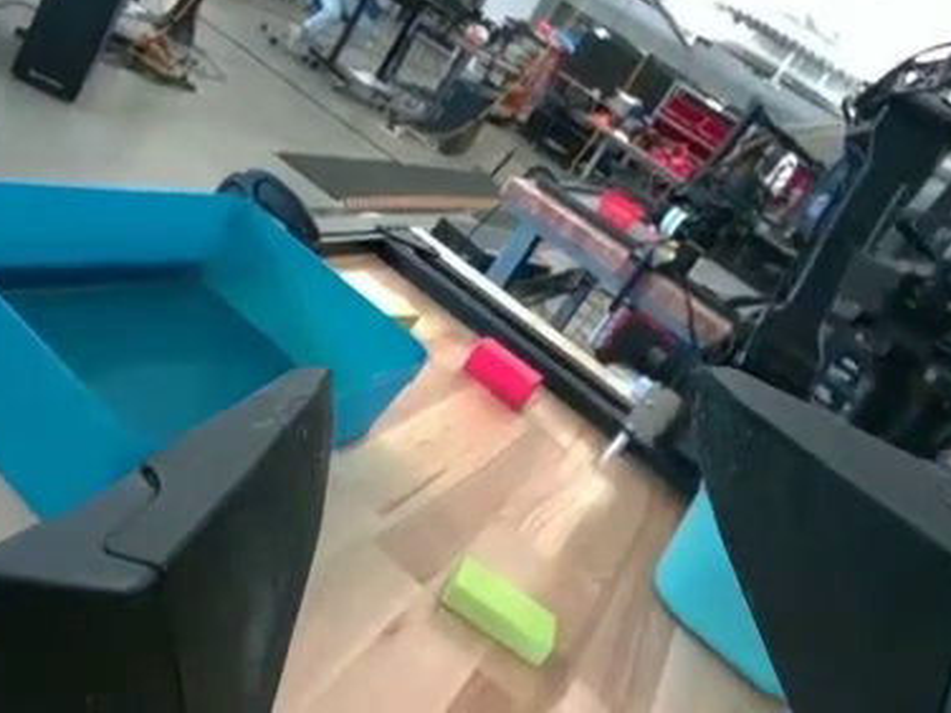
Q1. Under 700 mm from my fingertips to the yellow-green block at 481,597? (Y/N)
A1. Y

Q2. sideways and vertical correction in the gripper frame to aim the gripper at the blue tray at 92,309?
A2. 0.223 m left, 0.131 m down

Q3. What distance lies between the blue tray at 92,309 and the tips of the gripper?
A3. about 0.428 m

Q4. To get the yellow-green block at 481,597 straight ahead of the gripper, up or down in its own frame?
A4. down

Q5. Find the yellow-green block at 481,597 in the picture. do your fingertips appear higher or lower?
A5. higher

